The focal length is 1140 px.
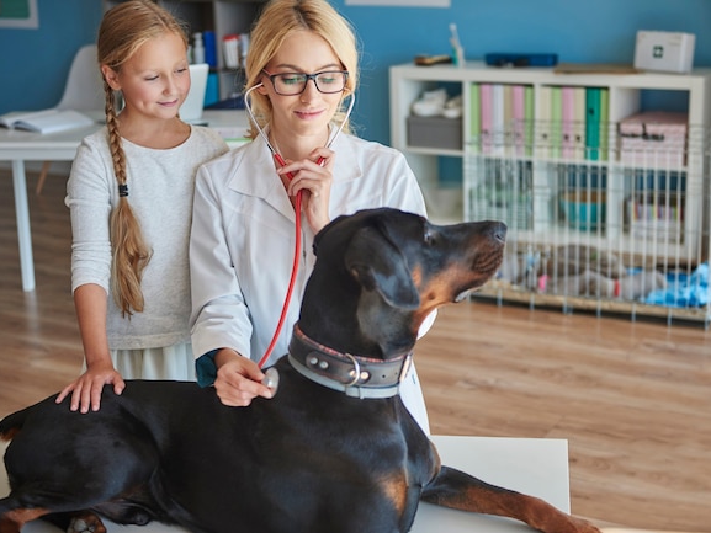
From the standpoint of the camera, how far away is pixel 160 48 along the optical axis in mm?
1844

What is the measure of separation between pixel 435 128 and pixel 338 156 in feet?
10.6

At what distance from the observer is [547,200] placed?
474 centimetres

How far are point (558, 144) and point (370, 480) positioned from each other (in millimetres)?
3522

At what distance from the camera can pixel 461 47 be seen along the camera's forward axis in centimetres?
517

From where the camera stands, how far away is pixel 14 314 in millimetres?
4389

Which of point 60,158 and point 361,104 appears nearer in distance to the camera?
point 60,158

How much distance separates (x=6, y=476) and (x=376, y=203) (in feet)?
2.30

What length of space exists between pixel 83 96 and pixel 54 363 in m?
2.95

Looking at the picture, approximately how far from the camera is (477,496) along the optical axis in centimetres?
153

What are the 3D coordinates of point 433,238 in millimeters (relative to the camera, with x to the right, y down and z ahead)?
(91, -33, 1333)

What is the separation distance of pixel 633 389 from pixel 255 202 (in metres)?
2.01

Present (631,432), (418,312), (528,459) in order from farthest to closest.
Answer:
(631,432) → (528,459) → (418,312)

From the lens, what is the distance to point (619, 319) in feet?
13.5

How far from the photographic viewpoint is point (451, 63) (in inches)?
200

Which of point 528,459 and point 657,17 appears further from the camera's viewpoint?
point 657,17

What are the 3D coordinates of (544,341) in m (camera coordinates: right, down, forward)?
(0.65, 0.26, 3.92)

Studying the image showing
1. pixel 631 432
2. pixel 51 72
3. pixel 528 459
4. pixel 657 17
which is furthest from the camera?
pixel 51 72

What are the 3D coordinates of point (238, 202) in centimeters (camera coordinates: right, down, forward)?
(-19, -10, 181)

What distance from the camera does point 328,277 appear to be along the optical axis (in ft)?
4.35

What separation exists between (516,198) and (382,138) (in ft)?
3.75

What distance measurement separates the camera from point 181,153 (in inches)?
75.3

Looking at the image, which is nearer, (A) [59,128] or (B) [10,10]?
(A) [59,128]
